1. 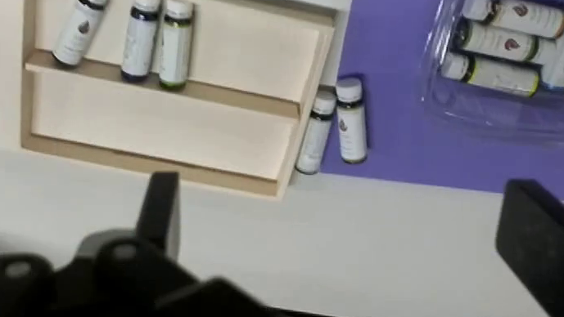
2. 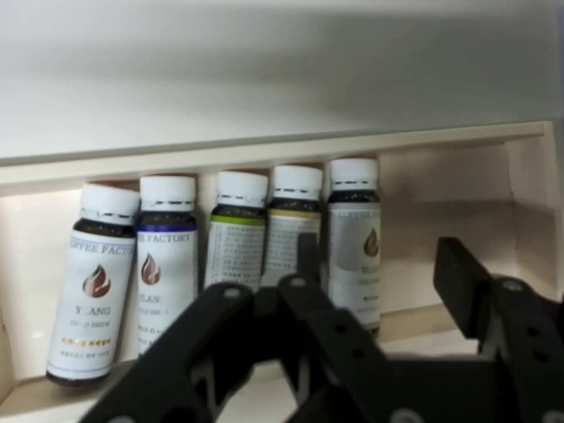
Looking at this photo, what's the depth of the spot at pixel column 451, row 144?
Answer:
~210mm.
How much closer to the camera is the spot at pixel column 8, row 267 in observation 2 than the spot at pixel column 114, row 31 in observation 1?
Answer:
323mm.
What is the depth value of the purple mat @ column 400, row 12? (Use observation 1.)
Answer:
~510mm.
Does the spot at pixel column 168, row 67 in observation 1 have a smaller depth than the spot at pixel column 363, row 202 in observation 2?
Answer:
Nope.
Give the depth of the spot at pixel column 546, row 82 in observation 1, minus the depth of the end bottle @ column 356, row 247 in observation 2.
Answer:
329mm.
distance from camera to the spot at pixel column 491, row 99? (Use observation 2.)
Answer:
~221mm.
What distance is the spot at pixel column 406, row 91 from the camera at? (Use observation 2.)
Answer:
~213mm.
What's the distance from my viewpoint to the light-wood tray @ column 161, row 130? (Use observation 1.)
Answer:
~559mm.
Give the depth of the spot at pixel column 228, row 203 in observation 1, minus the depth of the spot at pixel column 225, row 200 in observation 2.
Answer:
417mm.
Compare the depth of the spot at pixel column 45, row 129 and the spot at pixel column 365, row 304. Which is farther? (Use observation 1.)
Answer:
The spot at pixel column 365, row 304.
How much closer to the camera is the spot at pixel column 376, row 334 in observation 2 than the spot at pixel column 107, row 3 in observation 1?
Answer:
287mm.
